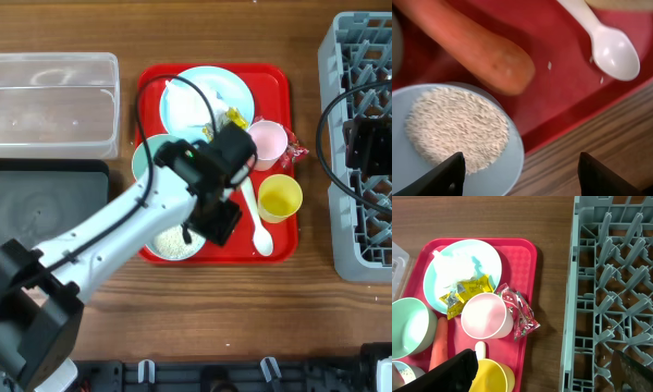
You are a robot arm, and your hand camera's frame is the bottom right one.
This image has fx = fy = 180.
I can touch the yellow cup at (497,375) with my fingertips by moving 82 mm to the left, 199 mm down and 157 mm forward.
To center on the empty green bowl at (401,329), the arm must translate left.
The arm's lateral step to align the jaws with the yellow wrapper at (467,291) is 143 mm to the left.
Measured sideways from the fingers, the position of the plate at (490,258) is 125 mm to the left.
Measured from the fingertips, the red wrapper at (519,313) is 237 mm away.
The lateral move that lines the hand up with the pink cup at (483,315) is 113 mm to the left.
